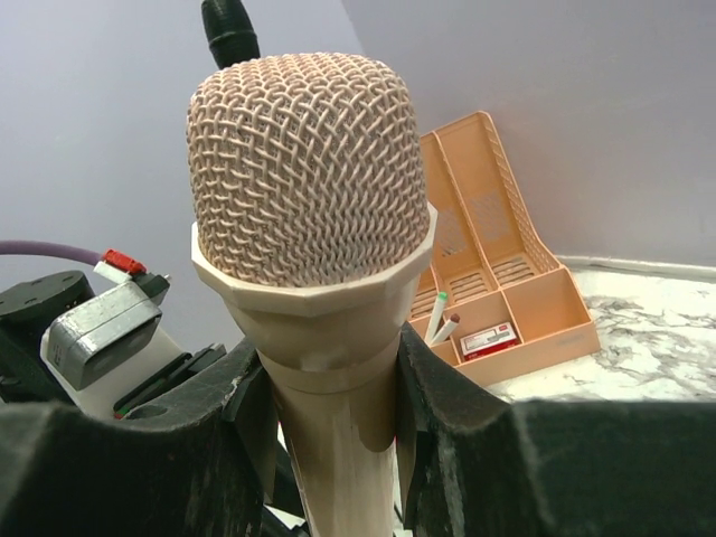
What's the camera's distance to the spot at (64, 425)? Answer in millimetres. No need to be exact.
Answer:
38 millimetres
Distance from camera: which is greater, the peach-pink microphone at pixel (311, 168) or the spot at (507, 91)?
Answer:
the spot at (507, 91)
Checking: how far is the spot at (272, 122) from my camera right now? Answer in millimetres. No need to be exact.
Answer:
68 millimetres
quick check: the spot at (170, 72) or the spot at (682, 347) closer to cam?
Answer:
the spot at (682, 347)
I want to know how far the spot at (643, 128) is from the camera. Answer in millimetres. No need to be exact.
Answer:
541 millimetres
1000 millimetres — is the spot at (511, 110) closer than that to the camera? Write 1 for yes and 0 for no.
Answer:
1
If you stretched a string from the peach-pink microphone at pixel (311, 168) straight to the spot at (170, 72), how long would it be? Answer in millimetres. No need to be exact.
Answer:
749 millimetres
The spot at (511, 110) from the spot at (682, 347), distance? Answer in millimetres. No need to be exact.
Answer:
410 millimetres
